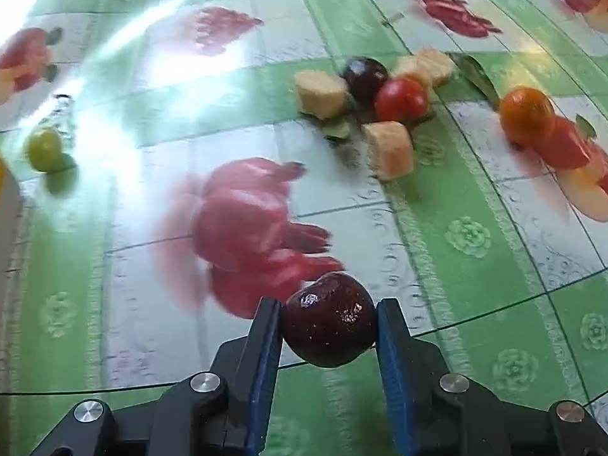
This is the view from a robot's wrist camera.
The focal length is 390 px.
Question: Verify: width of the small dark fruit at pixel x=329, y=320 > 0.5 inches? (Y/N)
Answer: Y

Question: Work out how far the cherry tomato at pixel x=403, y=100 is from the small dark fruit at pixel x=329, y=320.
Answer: 5.4 inches

